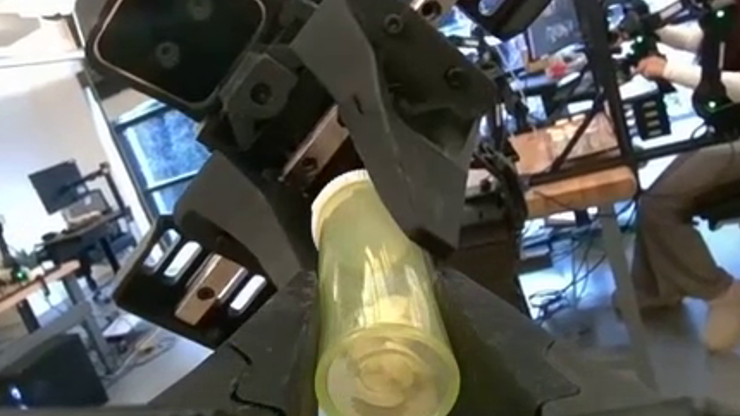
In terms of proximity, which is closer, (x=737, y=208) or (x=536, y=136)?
(x=737, y=208)

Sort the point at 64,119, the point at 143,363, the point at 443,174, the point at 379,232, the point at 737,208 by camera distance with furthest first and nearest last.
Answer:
1. the point at 64,119
2. the point at 143,363
3. the point at 737,208
4. the point at 443,174
5. the point at 379,232

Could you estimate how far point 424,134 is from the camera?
161 mm

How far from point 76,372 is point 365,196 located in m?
3.438

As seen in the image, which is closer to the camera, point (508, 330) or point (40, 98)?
point (508, 330)

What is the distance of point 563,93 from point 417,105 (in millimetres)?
2954

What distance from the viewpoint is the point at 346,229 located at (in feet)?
0.388

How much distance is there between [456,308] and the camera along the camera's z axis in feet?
0.293

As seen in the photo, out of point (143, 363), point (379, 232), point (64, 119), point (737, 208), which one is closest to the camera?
point (379, 232)

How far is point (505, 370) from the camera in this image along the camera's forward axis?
0.229 feet

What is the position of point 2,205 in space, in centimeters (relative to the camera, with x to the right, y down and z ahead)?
(-271.6, -1.7, 387.4)

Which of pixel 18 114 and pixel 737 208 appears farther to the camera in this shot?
pixel 18 114

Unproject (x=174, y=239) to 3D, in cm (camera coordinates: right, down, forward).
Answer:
(-6.9, 1.1, 19.3)

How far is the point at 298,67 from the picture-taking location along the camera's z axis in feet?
0.596

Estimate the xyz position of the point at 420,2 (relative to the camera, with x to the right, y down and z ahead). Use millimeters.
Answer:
(15, -63, 173)

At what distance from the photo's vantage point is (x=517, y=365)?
0.230ft

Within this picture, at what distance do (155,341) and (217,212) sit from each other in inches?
157.56

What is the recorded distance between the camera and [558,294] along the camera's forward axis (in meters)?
2.525

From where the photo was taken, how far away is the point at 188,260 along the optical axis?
0.642 feet

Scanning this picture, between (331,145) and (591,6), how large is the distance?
1.770 m

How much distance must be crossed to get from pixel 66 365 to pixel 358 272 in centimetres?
342.5

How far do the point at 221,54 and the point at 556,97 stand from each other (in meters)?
2.963

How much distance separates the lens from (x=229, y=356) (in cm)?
7.0
